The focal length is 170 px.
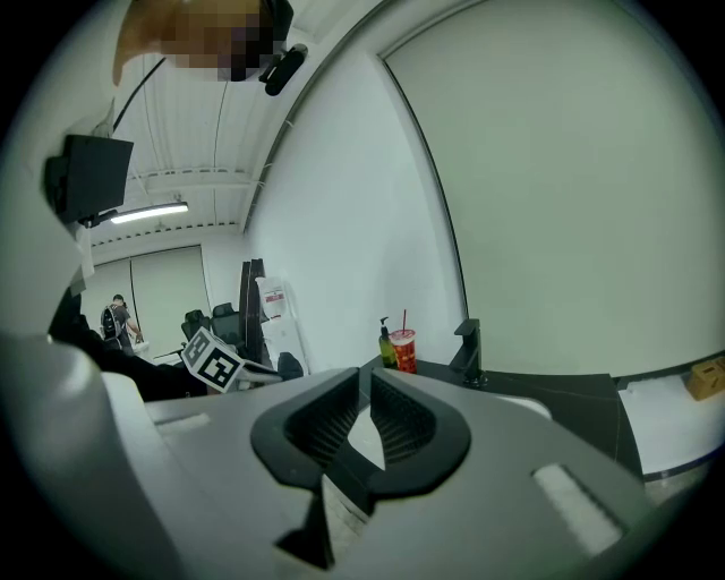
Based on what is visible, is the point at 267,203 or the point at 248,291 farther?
the point at 248,291

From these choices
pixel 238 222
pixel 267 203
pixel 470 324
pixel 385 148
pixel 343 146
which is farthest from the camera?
pixel 238 222

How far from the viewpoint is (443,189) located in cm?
61.7

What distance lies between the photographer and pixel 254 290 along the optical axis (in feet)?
7.329

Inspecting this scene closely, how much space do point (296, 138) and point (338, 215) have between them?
3.320 feet

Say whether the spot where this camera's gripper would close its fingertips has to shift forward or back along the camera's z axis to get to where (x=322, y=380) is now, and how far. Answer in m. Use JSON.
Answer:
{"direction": "back", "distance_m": 0.020}

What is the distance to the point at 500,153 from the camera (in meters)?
0.434

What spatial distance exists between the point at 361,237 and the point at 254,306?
223.4cm

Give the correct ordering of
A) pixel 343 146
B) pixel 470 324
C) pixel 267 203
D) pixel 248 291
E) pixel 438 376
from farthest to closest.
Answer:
1. pixel 248 291
2. pixel 267 203
3. pixel 343 146
4. pixel 438 376
5. pixel 470 324

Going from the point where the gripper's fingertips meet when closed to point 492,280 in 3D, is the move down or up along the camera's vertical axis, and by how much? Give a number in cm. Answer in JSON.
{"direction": "up", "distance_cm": 7.0}

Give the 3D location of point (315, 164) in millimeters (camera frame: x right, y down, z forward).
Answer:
(-363, -815, 987)

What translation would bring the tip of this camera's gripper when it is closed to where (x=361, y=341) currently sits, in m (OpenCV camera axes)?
(-0.033, 0.276, 0.849)

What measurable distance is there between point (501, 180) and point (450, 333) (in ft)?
1.955

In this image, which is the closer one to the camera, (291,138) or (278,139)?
(291,138)

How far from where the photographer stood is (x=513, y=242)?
0.483 meters

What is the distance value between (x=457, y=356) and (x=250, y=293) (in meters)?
2.672

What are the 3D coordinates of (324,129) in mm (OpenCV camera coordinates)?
(-290, -1014, 862)

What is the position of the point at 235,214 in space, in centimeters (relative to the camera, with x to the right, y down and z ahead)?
(-258.9, -135.9, 265.4)

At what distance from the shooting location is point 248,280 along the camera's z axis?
2224mm

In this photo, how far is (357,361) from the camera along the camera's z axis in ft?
3.383

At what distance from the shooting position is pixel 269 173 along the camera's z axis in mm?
1690

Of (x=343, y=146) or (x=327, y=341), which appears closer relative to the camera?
(x=343, y=146)

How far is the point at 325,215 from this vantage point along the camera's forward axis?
99.2cm

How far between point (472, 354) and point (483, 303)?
1.094ft

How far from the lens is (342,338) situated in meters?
1.097

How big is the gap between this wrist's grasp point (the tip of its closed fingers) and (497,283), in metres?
0.659

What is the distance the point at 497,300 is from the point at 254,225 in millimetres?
3260
